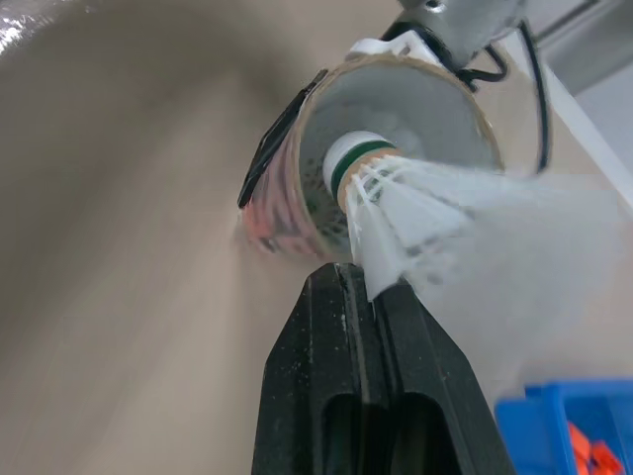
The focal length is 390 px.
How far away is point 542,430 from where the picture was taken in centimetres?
26.1

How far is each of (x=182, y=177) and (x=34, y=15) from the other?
0.105m

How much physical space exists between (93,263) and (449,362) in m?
0.163

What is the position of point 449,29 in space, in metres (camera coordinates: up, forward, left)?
(0.119, 0.217, -0.074)

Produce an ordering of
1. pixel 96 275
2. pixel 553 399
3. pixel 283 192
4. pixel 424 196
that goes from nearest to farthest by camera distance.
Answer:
pixel 424 196, pixel 283 192, pixel 96 275, pixel 553 399

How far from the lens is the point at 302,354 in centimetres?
6.2

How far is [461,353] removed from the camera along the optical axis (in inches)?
2.49

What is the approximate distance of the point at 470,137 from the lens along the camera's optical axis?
5.46 inches

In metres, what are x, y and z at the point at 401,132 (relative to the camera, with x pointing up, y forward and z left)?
(0.041, 0.147, -0.032)

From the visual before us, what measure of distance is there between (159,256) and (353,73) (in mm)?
123

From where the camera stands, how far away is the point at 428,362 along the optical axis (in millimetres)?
59

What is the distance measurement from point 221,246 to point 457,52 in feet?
0.570

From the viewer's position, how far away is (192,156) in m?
0.213

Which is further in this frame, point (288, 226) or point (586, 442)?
point (586, 442)

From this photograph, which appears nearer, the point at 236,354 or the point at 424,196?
the point at 424,196

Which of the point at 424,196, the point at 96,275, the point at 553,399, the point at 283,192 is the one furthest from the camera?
the point at 553,399

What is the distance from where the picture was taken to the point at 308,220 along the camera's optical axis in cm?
11.4

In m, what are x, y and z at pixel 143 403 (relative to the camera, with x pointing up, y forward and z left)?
(-0.071, 0.165, 0.075)

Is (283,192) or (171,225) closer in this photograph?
(283,192)

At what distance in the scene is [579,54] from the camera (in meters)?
0.870

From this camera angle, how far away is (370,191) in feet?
0.328

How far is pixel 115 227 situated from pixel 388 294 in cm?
15.4
